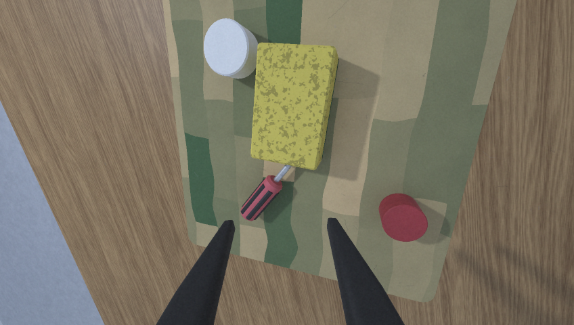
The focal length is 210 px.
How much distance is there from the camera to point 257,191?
9.53 inches

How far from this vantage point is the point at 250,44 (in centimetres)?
20.1

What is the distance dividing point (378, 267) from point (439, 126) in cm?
16.7

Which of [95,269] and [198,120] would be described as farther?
[95,269]

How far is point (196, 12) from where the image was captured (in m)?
0.23

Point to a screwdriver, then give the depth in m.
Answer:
(263, 195), 0.239 m

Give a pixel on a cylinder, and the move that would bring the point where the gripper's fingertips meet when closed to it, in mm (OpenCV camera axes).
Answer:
(402, 217), offset (109, 22, 95)

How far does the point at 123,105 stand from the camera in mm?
297

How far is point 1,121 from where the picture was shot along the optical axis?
1565 mm

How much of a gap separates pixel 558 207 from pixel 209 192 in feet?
1.18

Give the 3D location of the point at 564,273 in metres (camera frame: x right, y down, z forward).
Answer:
(0.255, 0.102, 0.193)

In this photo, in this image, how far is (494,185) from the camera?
0.19 m

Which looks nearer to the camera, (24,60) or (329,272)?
(329,272)

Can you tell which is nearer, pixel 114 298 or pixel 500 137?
pixel 500 137

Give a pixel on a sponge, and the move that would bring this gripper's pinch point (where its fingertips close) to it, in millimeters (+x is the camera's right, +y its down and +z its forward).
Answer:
(292, 102), offset (8, -82, 88)

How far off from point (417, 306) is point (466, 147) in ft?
0.62

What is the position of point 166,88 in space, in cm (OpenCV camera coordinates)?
(-15.5, -9.5, 26.9)

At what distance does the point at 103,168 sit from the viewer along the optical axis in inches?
13.55

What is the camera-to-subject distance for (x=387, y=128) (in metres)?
0.21

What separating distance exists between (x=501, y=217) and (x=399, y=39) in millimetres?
190
